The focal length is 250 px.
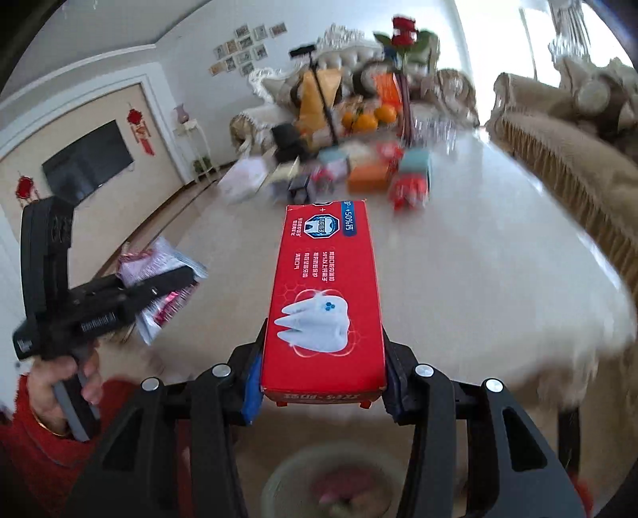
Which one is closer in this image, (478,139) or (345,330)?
(345,330)

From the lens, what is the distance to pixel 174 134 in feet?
8.984

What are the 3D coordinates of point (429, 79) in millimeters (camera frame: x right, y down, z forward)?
(641, -1099, 1061)

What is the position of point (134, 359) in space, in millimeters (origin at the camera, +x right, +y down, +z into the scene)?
(-258, 133, 241)

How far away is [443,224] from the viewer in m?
0.276

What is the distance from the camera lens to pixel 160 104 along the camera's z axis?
2355mm

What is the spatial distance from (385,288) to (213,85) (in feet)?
11.650

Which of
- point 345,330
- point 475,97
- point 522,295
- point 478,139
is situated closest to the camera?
point 345,330

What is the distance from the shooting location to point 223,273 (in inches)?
12.79

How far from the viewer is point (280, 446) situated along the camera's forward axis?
0.466 feet

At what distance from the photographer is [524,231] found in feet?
0.728

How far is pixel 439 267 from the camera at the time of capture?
227 millimetres

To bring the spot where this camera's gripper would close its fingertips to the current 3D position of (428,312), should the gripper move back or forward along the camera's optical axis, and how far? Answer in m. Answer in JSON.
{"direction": "forward", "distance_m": 0.064}

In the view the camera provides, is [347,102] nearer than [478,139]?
No

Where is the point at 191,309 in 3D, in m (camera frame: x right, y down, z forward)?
(-0.171, 0.062, 0.282)

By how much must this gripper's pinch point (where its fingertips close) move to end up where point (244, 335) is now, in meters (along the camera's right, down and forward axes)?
(-0.080, 0.037, 0.100)

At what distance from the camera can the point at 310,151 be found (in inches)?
26.40

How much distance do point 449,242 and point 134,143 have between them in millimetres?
3644

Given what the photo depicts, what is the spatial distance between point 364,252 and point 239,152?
175.8 centimetres

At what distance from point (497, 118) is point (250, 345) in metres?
1.511

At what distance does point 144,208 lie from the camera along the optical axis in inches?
102.00

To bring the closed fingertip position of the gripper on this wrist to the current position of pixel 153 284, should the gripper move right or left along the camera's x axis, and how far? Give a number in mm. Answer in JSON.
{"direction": "left", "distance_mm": 121}

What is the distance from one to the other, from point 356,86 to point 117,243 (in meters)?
3.066

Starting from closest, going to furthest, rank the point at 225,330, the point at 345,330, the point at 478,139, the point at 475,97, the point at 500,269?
the point at 345,330 < the point at 500,269 < the point at 225,330 < the point at 478,139 < the point at 475,97

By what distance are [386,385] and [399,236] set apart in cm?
23.0

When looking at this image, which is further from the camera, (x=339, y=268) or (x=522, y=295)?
(x=522, y=295)

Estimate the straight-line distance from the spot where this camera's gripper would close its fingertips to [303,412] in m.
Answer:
0.083
